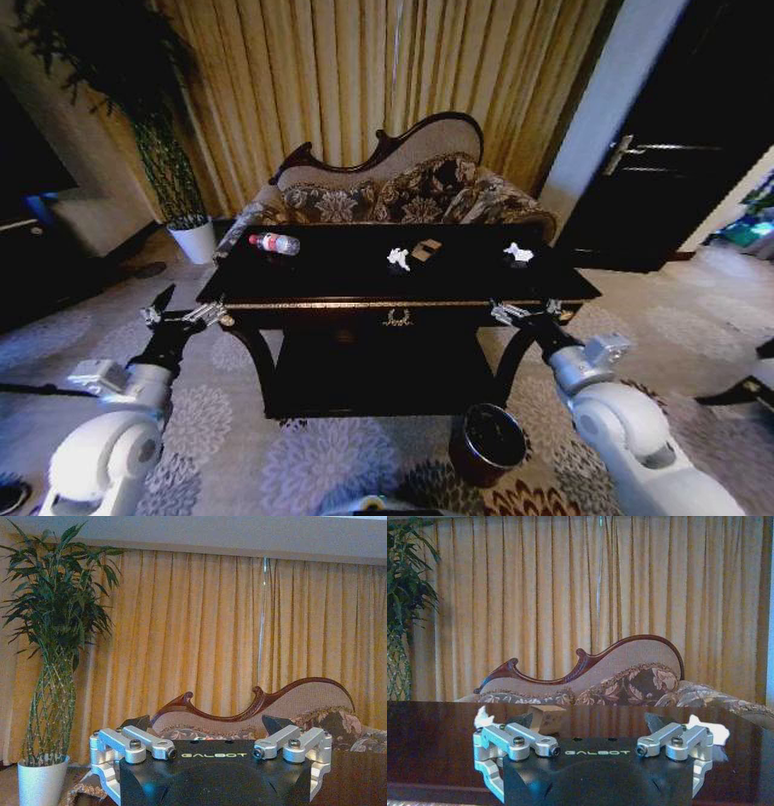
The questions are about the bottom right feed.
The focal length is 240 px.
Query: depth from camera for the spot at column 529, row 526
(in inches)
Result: 93.9 inches
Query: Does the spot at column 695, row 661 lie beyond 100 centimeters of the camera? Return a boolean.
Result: true
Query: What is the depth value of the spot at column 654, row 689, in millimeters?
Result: 1561 millimeters
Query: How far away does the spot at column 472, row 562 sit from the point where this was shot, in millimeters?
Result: 2452 millimeters
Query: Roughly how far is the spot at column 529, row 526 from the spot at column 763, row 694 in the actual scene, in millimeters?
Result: 2838 millimeters
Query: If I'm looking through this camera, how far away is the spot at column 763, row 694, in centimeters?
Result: 224.7 centimeters
